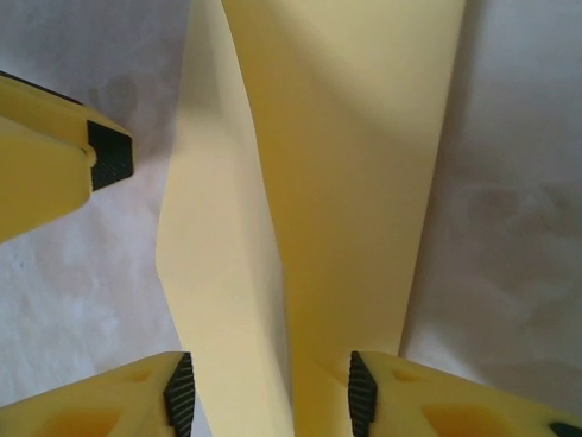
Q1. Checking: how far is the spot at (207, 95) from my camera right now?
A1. Around 15.0 cm

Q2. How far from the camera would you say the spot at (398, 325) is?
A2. Around 11.2 cm

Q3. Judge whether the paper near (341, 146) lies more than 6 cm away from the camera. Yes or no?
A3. Yes

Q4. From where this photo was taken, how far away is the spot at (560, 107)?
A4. Around 8.8 cm

